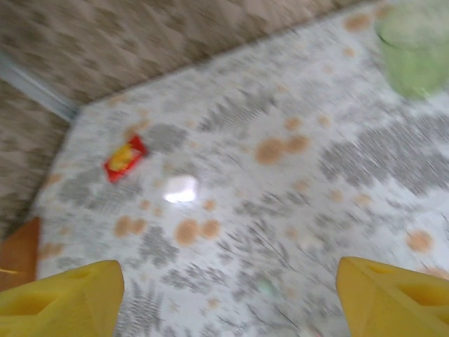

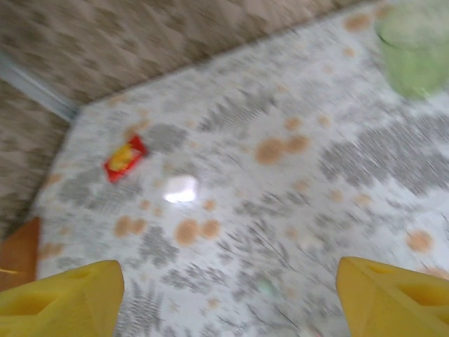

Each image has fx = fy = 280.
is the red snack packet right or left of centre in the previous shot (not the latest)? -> left
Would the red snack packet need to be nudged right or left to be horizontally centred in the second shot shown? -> right
